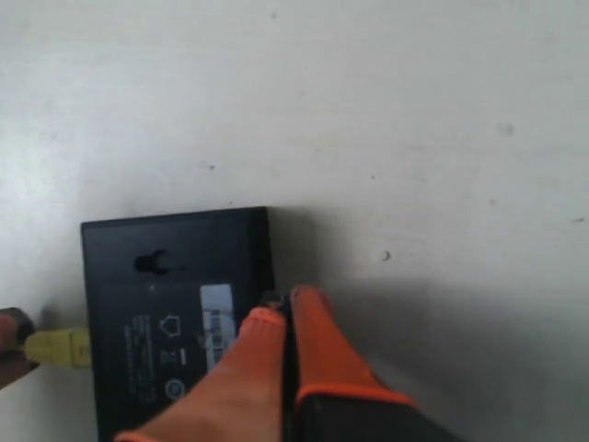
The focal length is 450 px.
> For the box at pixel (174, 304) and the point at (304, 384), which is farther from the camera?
the box at pixel (174, 304)
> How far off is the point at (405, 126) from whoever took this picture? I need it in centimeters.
about 13.5 centimeters
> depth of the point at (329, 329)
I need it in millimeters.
about 95 millimeters
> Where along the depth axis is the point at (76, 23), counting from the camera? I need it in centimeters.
about 16.7 centimeters
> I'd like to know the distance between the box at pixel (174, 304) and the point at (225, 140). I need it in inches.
about 2.2 inches
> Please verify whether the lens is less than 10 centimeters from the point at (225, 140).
no
